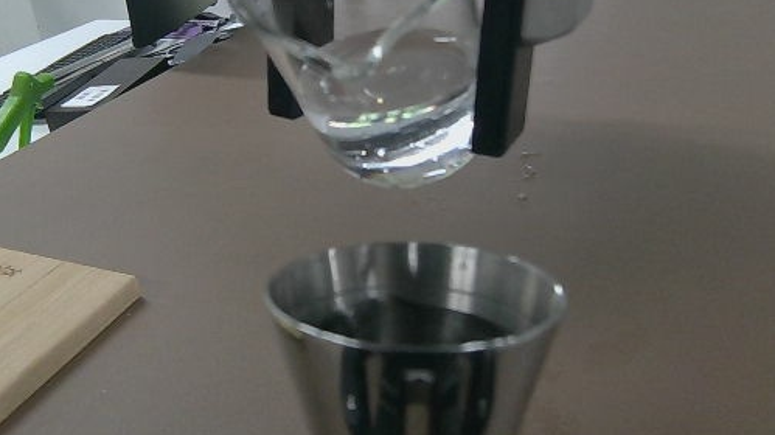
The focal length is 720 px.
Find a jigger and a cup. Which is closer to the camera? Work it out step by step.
Jigger: at (420, 401), depth: about 12.0 cm
Cup: at (371, 52), depth: about 14.4 cm
Compare the depths: 12.0 < 14.4
Closer to the camera: jigger
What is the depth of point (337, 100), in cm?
15.0
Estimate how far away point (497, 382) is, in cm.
12.5
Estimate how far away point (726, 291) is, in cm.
43.0
